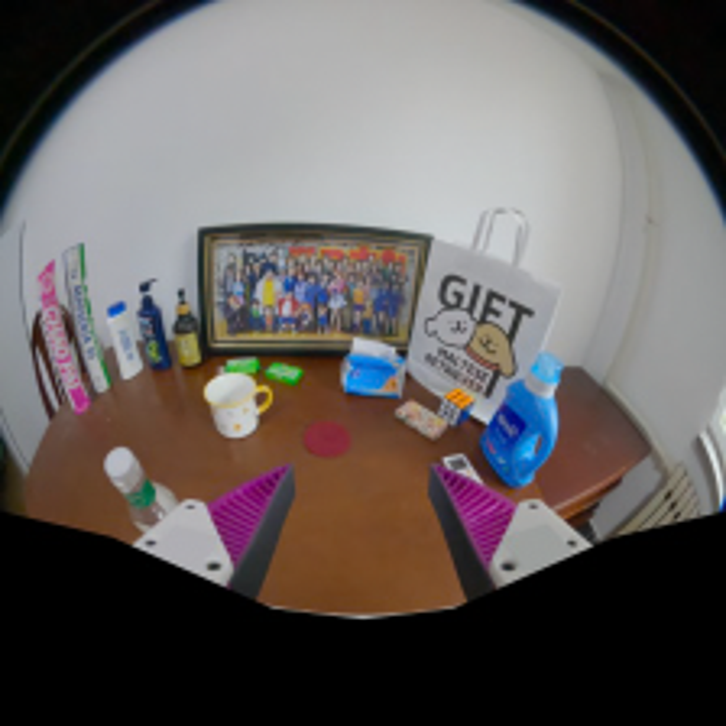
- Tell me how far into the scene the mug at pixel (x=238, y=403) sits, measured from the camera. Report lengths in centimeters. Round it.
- 44 cm.
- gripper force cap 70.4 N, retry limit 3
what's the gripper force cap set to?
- The gripper force cap is 70.4 N.
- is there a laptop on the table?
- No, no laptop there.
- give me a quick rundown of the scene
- A wooden table against a white wall holds a framed group photo, a gift bag, a mug, a tissue pack and various bottles. There's also a puzzle cube and a round red mat. Two gripper fingers with magenta ribbed insides reach in from the bottom.
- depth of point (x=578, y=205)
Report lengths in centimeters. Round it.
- 71 cm.
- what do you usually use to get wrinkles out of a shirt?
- A clothes iron or steamer.
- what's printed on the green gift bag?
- The bag is white; it says GIFT with two cartoon dogs.
